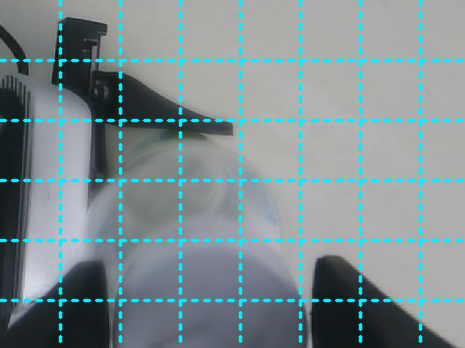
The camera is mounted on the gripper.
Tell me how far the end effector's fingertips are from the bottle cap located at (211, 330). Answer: 1.9 centimeters.
